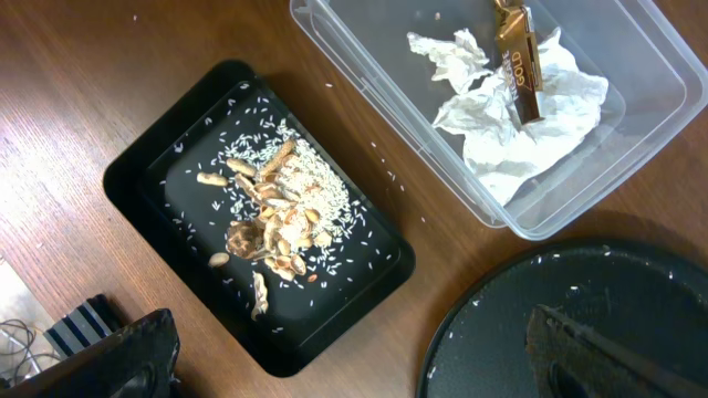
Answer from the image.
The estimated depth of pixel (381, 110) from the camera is 15 inches.
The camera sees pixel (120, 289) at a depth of 15 inches.
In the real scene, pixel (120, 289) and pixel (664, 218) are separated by 23 inches, point to point.
